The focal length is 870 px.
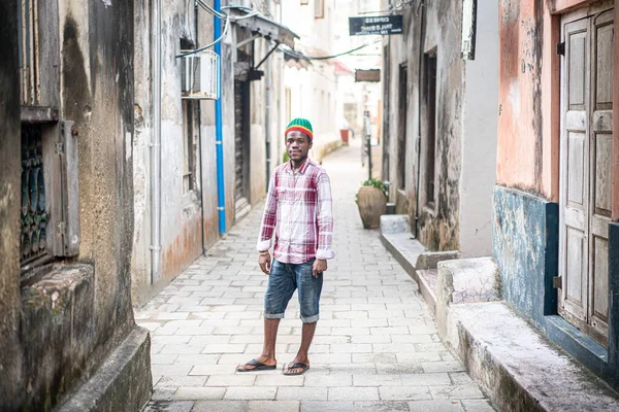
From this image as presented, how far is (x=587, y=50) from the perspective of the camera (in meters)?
5.02

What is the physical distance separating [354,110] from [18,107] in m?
52.2

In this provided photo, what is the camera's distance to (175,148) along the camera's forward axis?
979 centimetres

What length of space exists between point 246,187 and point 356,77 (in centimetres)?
362

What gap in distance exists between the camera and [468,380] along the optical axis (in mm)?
5840

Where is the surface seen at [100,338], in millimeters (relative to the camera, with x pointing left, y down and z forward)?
(1126, 714, 4695)

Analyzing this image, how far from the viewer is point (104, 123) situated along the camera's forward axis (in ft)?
15.4

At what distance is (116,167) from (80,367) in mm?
1196

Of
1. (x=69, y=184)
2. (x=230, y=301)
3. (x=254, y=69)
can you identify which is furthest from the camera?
(x=254, y=69)

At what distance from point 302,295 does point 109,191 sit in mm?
1698

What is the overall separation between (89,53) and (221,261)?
7.02m

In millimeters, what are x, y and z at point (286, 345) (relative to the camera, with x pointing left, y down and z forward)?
(184, 1105, 6891)

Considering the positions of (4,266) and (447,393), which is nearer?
(4,266)

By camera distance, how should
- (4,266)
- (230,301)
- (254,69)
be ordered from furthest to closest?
(254,69), (230,301), (4,266)

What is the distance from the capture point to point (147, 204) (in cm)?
854

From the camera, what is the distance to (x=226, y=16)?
1048 cm

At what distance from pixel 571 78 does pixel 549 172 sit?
2.06 feet

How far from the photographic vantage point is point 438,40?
10398 millimetres

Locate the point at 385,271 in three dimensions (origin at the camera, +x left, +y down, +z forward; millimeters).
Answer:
(-916, 792, 10531)

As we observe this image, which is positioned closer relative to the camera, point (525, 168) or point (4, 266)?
point (4, 266)

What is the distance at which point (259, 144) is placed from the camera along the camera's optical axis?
18344 mm

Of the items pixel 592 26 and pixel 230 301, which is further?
pixel 230 301

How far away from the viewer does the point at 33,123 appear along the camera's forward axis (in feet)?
13.0
